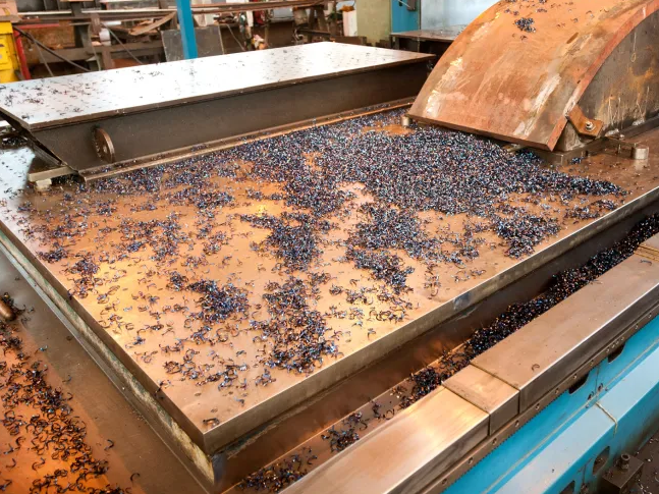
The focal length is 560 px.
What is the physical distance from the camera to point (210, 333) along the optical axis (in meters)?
1.15

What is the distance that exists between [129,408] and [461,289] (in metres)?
0.80

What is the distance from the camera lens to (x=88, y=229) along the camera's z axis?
1.64m

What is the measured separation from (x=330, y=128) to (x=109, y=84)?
968 millimetres

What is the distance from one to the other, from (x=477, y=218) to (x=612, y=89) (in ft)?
2.92

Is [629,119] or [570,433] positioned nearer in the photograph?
[570,433]

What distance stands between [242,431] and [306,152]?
4.50ft

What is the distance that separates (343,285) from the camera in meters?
1.28

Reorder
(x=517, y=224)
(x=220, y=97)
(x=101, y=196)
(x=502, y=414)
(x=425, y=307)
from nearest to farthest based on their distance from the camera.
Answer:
(x=502, y=414) → (x=425, y=307) → (x=517, y=224) → (x=101, y=196) → (x=220, y=97)

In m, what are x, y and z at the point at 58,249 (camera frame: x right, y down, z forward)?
(-0.70, 0.00, 1.53)

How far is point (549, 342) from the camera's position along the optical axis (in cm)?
109

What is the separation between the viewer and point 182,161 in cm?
217

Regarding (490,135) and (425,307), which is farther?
(490,135)

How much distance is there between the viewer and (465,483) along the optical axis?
40.8 inches

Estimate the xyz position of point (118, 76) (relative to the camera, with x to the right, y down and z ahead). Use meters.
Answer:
(-0.95, -0.78, 2.65)

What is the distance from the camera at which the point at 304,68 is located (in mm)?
2674

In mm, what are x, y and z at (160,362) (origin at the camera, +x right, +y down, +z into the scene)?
(-312, 214, 1081)

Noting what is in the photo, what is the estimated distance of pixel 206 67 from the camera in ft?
9.12

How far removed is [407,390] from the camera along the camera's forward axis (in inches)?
48.2

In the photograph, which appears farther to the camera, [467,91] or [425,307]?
[467,91]

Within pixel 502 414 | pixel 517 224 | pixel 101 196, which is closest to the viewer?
pixel 502 414

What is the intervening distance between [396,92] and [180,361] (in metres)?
2.15

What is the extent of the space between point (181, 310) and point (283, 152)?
105cm
